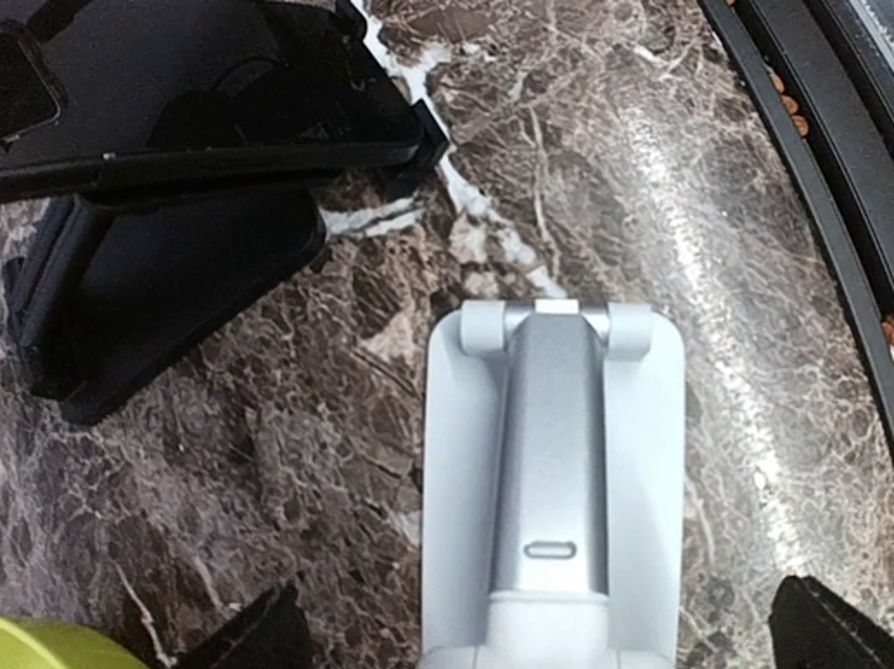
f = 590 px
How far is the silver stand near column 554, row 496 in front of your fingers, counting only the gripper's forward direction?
2.0 centimeters.
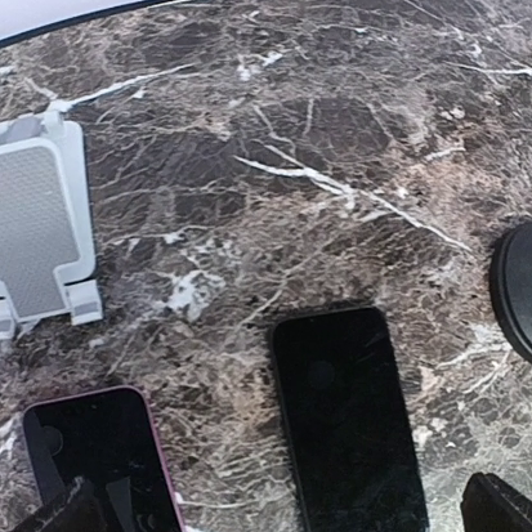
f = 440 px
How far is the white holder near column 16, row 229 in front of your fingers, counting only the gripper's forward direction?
11.4 centimeters.
